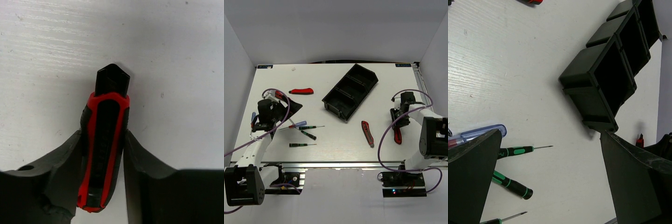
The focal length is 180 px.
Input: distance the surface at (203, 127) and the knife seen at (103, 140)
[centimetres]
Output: 8.1 cm
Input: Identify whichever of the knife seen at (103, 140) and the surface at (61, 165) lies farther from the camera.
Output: the knife seen at (103, 140)
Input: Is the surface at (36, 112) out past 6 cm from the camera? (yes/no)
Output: yes
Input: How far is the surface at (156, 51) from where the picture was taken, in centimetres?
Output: 11.3 cm
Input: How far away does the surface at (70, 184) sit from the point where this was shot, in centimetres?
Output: 9.4 cm
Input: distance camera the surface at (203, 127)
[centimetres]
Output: 14.5 cm
